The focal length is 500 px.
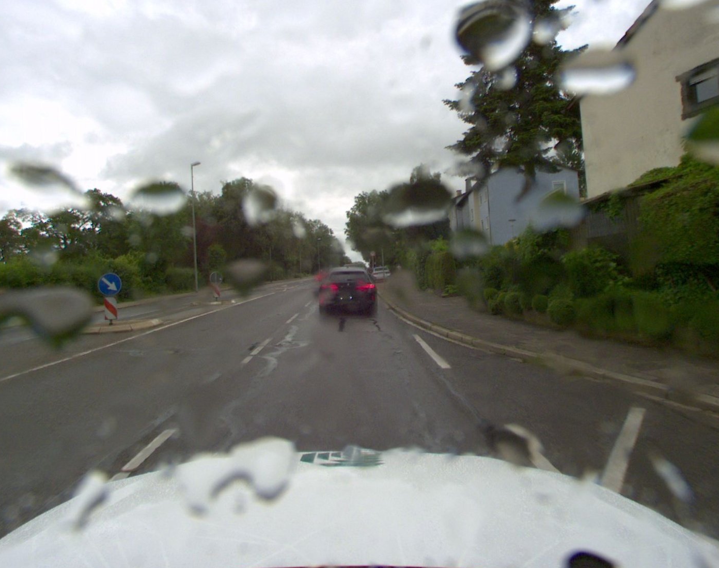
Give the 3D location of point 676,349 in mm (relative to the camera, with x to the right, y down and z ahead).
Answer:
(4767, 956, 7891)

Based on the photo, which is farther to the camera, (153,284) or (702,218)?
(153,284)

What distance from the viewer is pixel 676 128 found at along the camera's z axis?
535 inches

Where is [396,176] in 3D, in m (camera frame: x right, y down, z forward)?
(2.13, -6.34, 29.73)

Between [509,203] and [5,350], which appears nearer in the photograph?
[5,350]

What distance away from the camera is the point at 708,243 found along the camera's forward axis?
23.8 feet

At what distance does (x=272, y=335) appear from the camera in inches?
446

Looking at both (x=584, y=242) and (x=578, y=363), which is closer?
(x=578, y=363)

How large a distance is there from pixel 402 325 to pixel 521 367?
216 inches

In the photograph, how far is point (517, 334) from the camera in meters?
9.91

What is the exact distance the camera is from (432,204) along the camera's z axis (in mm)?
55491

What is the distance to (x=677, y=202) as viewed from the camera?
309 inches

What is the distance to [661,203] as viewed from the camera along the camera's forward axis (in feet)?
26.6

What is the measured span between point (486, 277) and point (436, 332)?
3978mm

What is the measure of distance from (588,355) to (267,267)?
71.9 meters

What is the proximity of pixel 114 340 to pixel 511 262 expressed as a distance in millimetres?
10394

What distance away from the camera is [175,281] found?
38265 mm

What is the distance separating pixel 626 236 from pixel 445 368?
215 inches

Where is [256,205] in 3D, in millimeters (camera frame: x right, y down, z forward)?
(-14310, -10700, 67870)

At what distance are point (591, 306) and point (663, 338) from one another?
1.35m

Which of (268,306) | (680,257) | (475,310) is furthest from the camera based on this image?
(268,306)

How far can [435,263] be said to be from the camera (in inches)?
921

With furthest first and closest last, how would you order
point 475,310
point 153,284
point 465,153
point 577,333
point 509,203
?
1. point 509,203
2. point 153,284
3. point 465,153
4. point 475,310
5. point 577,333
